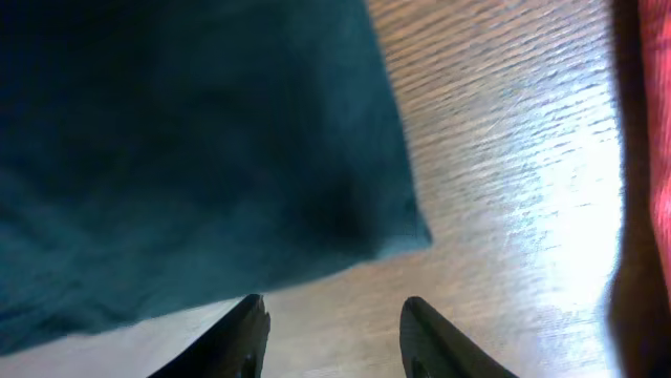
[INFO] fingertip line-up move for the cloth at (206,177): Left by 46 mm, then up by 23 mm
[INFO] depth to the cloth at (206,177): 123 mm
